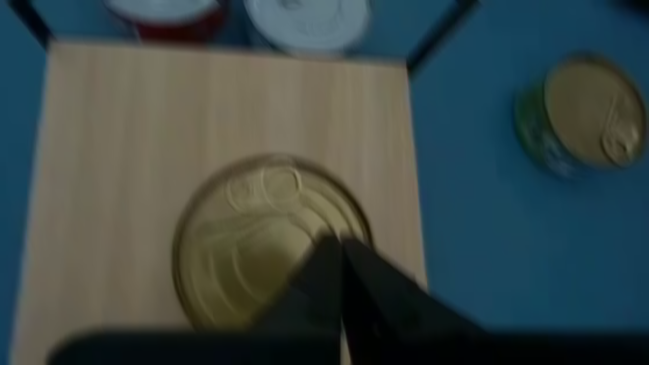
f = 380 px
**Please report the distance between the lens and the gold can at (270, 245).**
16.6 cm.

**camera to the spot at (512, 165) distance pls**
29.1 cm.

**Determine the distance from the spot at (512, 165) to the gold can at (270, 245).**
21.2 cm.

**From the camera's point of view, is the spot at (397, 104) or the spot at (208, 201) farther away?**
The spot at (397, 104).

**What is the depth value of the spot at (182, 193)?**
19.2 cm.

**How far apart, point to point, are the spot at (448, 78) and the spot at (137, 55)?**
22.0 cm.

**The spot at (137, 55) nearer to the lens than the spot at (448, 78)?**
Yes.

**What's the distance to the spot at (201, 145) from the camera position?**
20.0 cm.

